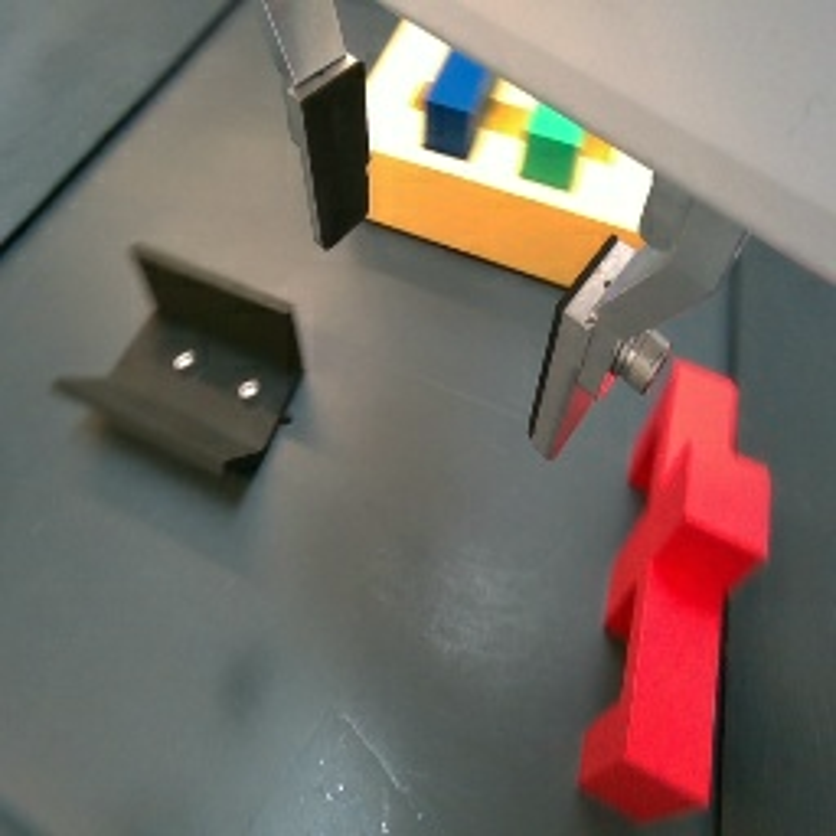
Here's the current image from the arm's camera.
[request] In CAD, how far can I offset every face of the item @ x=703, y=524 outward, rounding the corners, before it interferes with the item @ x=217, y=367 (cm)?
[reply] 20.4 centimetres
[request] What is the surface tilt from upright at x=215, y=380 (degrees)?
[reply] 89°
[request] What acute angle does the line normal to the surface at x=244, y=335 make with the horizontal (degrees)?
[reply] 3°
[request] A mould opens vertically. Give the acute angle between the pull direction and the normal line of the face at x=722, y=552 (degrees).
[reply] 89°
